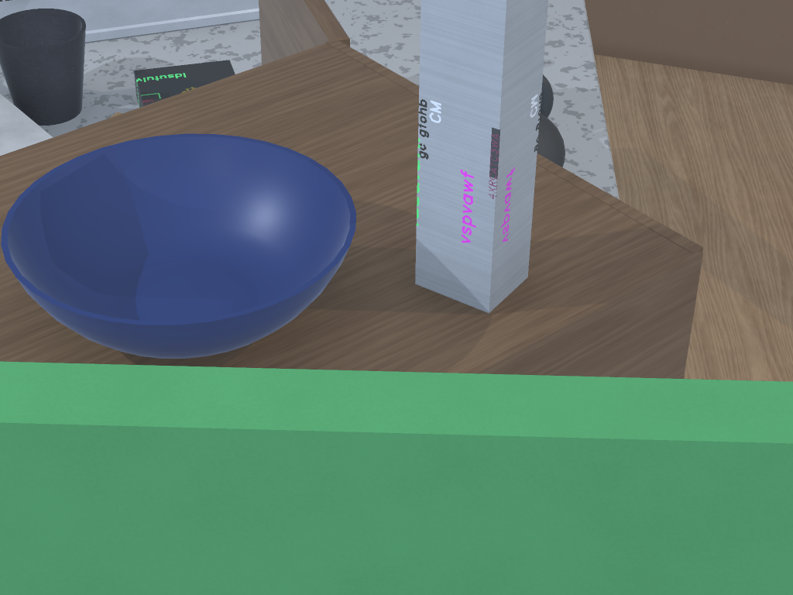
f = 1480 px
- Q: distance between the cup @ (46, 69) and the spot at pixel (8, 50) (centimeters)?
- approximately 3.3 centimeters
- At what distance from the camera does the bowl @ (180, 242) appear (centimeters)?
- approximately 76.8 centimeters
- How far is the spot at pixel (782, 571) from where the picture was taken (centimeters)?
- approximately 32.0 centimeters
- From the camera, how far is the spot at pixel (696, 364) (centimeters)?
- approximately 247.9 centimeters
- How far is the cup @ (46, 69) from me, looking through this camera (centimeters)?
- approximately 120.8 centimeters
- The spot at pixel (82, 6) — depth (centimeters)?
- approximately 140.9 centimeters
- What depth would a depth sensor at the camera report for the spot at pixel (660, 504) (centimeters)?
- approximately 31.0 centimeters
